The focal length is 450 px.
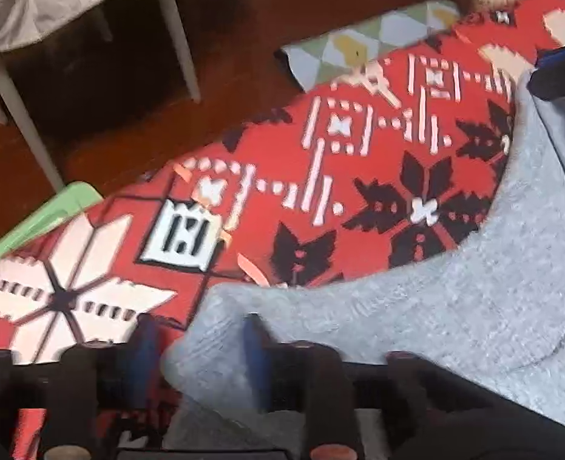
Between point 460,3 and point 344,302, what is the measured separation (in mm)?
1268

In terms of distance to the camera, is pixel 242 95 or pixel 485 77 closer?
pixel 485 77

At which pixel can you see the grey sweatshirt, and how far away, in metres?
[525, 282], 0.190 metres

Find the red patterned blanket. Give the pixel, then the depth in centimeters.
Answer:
[374,155], 23.6 centimeters

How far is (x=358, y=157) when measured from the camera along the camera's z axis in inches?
9.22

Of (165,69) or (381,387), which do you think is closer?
(381,387)

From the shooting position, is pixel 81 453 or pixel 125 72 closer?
pixel 81 453

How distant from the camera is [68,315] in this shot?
0.185 meters

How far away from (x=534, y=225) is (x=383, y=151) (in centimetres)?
9.0

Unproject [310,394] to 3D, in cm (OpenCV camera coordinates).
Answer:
(0.6, 3.2, 8.5)

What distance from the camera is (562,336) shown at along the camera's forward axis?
7.02 inches

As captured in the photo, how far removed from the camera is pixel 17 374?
0.082 meters

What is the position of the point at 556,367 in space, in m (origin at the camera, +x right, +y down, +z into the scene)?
(0.125, 0.060, 0.169)

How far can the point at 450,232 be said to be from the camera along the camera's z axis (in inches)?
8.38

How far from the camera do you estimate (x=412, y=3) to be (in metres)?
1.146

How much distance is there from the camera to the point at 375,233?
21.2cm

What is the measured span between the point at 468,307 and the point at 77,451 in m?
0.168

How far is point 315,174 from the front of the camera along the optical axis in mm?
227

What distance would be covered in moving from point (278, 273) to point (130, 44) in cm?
106.2
